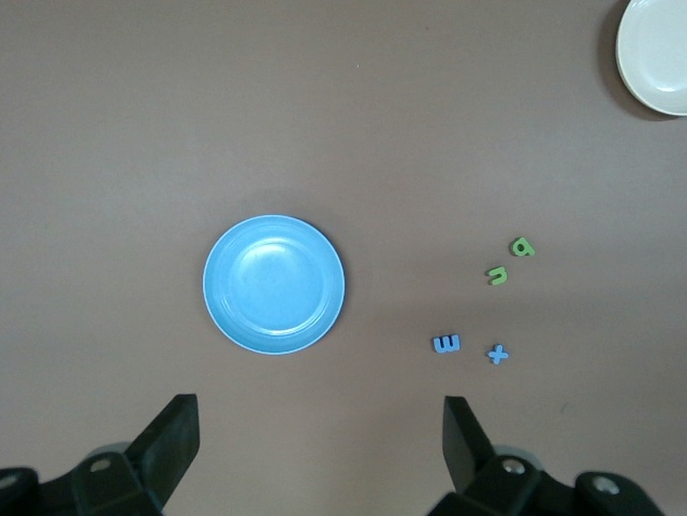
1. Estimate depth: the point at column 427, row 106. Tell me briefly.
Roughly 59.1 cm.
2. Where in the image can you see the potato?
I'd need a view that shows the potato, and this one doesn't.
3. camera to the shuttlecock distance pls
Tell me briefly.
I can't find the shuttlecock in this picture.
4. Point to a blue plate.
column 274, row 284
